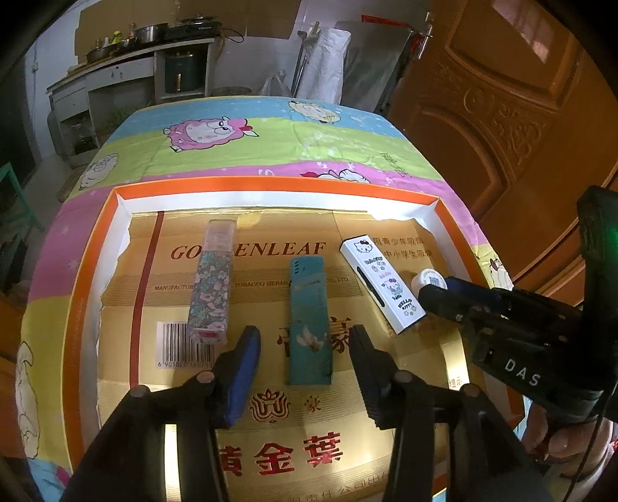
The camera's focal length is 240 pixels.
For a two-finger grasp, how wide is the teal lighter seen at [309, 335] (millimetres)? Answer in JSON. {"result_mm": 21}
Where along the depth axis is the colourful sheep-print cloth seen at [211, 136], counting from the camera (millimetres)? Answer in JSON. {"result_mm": 247}
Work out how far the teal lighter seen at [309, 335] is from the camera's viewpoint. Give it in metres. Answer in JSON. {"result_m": 0.124}
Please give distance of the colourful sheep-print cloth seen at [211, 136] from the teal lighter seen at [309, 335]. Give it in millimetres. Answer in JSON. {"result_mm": 266}
